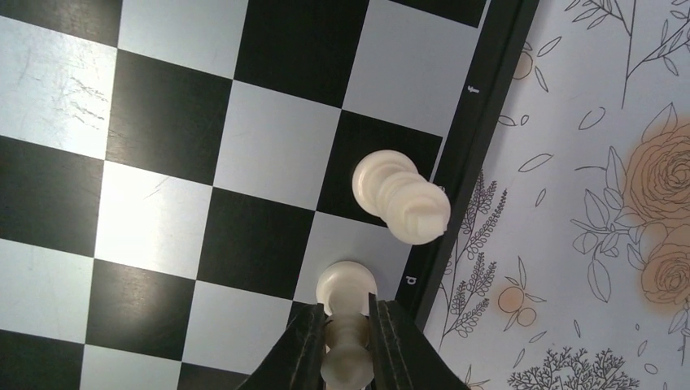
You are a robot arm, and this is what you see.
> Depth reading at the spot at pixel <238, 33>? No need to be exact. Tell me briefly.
The depth is 10 cm.
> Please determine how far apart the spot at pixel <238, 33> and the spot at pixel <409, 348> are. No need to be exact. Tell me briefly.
roughly 9 cm
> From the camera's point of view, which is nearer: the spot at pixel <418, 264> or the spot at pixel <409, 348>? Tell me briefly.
The spot at pixel <409, 348> is closer.
